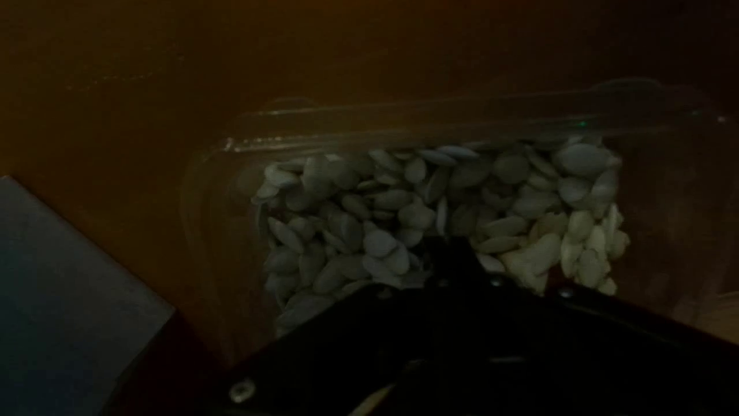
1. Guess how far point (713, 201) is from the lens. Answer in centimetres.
20.5 cm
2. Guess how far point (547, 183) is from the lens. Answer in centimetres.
17.3 cm
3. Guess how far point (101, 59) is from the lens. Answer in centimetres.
18.6 cm
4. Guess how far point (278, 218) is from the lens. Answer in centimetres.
17.9 cm
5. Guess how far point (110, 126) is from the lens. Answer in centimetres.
19.8 cm
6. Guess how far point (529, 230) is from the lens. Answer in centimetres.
18.5 cm
